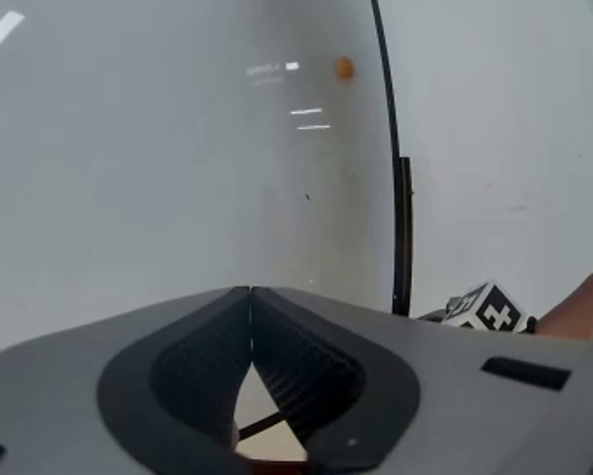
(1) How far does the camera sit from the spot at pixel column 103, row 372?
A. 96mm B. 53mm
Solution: B. 53mm
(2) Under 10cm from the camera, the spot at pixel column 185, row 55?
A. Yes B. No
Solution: B. No
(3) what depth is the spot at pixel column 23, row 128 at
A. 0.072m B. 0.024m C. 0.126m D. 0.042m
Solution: C. 0.126m
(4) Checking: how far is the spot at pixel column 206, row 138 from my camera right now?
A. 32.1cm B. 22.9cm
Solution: B. 22.9cm
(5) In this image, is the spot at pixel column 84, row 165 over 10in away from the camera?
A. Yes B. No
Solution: B. No
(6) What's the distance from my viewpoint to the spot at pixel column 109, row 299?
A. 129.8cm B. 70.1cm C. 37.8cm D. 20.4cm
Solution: D. 20.4cm
